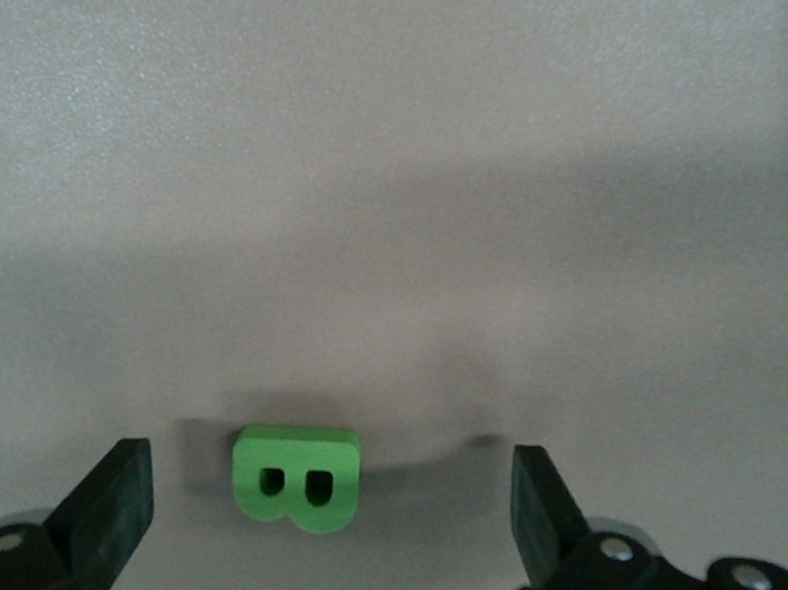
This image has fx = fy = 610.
vertical error from the gripper axis to the small green letter seen at x=297, y=472, wrist view (inches; count up as positive) ... 0.4
TCP lateral offset to the small green letter seen at x=297, y=472 (inches; use signs: + is left) ... 0.3
